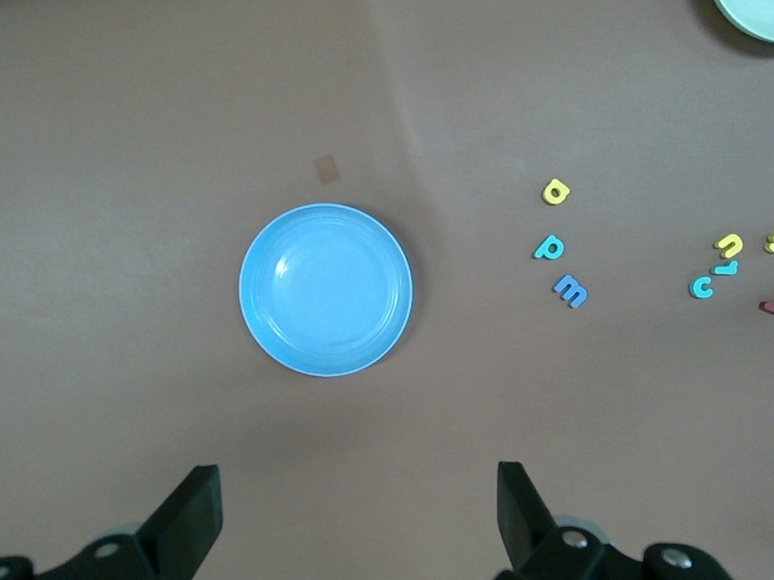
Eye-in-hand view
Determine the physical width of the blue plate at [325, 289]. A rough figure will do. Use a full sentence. To fit around the blue plate at [325, 289], the fingers should spread 8 inches.
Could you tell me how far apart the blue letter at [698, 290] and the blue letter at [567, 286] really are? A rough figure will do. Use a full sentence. The blue letter at [567, 286] lies at a distance from the blue letter at [698, 290] of about 6 inches.
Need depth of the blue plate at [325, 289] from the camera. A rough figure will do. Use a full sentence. The photo places the blue plate at [325, 289] at a depth of 22 inches.
